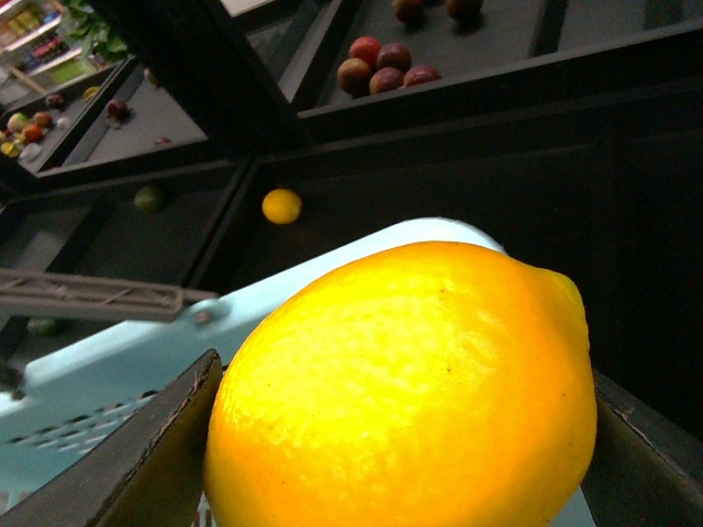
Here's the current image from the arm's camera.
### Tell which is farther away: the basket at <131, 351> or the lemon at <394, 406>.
The basket

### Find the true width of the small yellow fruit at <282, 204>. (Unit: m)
0.076 meters

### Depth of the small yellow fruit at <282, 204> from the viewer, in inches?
32.8 inches

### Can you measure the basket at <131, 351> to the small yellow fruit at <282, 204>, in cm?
65.7 centimeters

